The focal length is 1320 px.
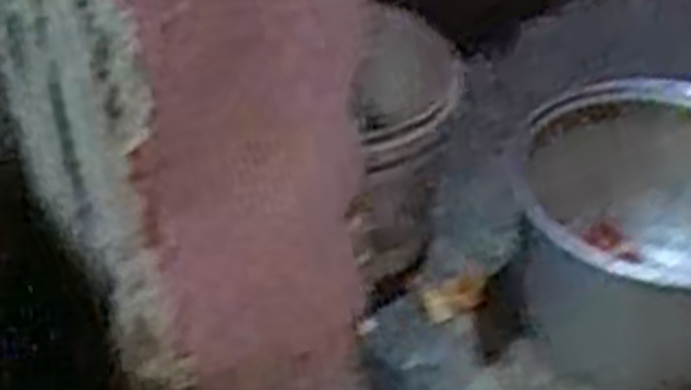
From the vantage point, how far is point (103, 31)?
1.993 ft

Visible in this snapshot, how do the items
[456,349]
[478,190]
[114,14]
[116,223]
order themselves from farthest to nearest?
[478,190] → [456,349] → [116,223] → [114,14]

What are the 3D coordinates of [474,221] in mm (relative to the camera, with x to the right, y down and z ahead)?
(113, 23, 1170)

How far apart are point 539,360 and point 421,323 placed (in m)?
0.098

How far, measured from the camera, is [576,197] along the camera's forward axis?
1.202m

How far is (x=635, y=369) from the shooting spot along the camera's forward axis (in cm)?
106.2

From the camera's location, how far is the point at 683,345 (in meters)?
1.068

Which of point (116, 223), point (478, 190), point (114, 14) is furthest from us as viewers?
point (478, 190)

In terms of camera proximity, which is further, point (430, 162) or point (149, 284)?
point (430, 162)

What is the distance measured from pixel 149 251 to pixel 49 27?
0.133 metres

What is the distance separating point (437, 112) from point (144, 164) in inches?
16.06

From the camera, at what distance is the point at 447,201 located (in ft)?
3.786

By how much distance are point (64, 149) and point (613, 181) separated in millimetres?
577

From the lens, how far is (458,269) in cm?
117.5

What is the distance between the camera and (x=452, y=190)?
1.144 meters

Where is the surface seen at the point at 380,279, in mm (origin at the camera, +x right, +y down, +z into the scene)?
(28, 70, 1083)

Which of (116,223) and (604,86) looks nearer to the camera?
(116,223)

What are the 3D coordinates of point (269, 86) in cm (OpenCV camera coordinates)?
(-4.2, -6.0, 73.0)

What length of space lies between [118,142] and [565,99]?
551 mm

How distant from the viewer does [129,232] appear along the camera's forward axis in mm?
696

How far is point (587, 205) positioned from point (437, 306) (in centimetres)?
19.7

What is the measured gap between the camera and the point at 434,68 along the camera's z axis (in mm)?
951

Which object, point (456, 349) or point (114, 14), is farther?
point (456, 349)
